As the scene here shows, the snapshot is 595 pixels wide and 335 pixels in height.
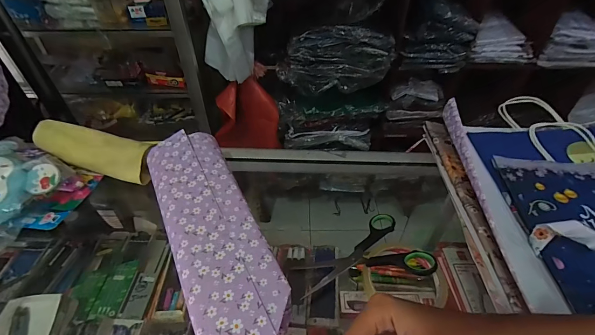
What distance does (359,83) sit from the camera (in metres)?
1.105

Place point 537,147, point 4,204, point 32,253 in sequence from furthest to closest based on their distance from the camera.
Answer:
1. point 32,253
2. point 537,147
3. point 4,204

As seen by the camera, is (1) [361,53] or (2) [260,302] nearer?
(2) [260,302]

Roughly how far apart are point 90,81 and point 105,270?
87.5cm

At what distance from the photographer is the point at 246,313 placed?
260mm

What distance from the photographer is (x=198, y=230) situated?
324 mm

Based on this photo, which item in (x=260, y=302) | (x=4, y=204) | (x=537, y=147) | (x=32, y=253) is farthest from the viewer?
(x=32, y=253)

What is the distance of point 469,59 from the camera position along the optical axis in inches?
41.76

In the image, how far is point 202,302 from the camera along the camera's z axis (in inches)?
10.60

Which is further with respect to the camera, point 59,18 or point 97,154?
point 59,18

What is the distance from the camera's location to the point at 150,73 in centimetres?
111.3

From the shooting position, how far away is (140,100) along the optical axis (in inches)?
53.50

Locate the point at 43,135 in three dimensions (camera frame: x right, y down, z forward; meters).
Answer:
(-0.375, -0.047, 0.449)

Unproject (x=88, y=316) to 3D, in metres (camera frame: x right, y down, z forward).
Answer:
(-0.355, 0.254, 0.517)

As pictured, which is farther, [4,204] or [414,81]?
[414,81]

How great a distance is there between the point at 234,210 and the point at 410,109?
108.7 cm

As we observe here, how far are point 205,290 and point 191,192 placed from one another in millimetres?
127

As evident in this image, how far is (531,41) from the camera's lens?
3.347ft

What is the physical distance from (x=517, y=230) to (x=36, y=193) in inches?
25.01

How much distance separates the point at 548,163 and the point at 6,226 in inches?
29.67

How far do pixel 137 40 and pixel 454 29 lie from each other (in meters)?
1.095

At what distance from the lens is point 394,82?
114.4 centimetres

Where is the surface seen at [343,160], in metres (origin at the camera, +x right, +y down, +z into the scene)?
(0.077, -0.011, 0.512)
